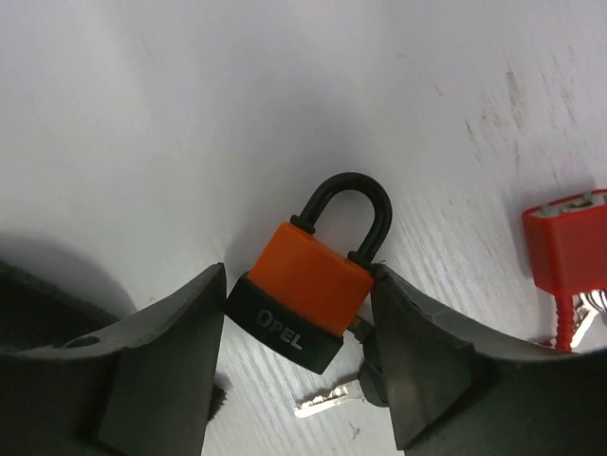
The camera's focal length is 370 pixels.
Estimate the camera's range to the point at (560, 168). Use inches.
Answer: The camera is 5.6 inches from the point at (560, 168).
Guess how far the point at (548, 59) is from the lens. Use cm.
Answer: Maybe 13.7 centimeters.
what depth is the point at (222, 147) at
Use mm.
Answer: The camera is 149 millimeters from the point at (222, 147).
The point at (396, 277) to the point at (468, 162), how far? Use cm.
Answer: It comes to 5.7 centimeters.
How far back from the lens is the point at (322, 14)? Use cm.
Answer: Its depth is about 14.0 centimeters.
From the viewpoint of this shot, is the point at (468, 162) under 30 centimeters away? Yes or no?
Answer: yes
